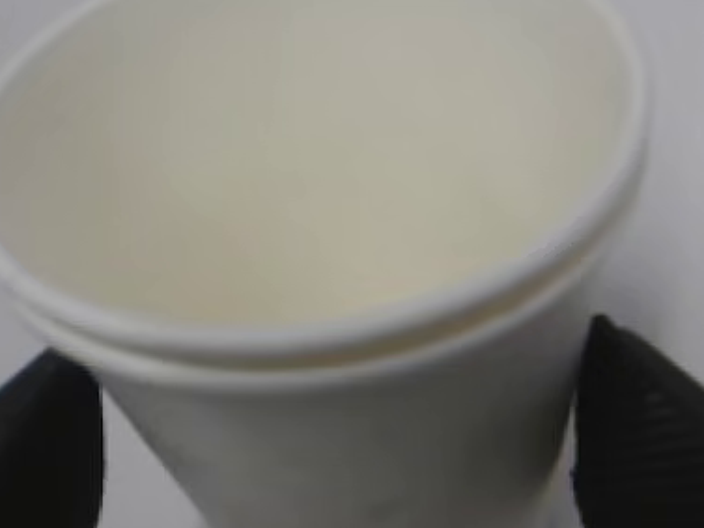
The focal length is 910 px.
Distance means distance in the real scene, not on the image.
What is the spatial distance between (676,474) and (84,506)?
67mm

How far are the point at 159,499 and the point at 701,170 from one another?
0.428 ft

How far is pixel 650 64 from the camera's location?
220mm

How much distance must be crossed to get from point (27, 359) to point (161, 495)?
0.048 m

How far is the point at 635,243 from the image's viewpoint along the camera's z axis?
0.188m

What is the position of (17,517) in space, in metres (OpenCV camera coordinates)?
(-0.032, 0.024, 0.091)

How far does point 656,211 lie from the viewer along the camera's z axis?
193 mm

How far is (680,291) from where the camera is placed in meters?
0.178

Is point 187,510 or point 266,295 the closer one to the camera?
point 266,295

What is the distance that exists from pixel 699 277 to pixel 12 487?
13.5 cm

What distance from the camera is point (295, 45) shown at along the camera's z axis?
0.116 metres

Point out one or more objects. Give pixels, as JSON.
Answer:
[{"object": "cup", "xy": [307, 152]}]

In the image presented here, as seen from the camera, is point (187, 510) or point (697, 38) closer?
point (187, 510)

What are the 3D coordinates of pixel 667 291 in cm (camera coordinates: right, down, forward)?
(6.1, 0.5, 17.8)

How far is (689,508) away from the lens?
3.62 inches

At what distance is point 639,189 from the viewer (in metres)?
0.191

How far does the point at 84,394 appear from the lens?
11.2 cm
